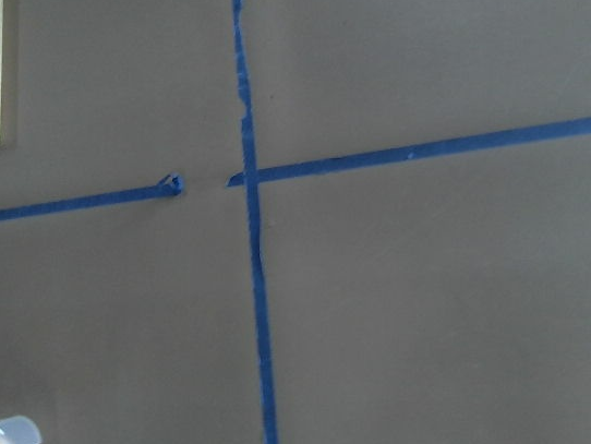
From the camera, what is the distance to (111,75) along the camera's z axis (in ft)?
1.34

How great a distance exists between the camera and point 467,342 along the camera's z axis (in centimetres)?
31.2

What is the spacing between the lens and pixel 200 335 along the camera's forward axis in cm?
36.4

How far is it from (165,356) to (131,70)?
0.740ft

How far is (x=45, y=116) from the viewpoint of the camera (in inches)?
16.67

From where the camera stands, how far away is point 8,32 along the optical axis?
17.50 inches

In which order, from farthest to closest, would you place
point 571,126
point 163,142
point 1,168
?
point 1,168, point 163,142, point 571,126

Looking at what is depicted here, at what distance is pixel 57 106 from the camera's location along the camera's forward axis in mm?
421

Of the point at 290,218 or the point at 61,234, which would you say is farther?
the point at 61,234

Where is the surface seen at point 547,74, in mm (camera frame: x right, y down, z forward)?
(158, -92, 315)

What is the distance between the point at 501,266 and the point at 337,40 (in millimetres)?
189

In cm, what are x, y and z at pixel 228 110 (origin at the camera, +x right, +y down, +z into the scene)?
(-5.0, -8.3, 37.5)

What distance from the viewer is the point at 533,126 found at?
314 millimetres

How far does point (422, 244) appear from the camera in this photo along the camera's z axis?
0.33 meters

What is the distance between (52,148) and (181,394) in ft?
0.74

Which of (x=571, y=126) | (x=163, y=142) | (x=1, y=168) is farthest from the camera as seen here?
(x=1, y=168)

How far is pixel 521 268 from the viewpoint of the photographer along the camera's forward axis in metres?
0.31

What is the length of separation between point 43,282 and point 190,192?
5.75 inches

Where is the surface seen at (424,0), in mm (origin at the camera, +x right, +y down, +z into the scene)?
(88, -151, 342)

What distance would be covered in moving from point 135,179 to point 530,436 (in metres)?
0.32

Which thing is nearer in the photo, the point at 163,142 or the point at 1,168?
the point at 163,142

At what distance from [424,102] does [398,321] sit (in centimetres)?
14.5

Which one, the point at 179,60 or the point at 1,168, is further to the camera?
the point at 1,168
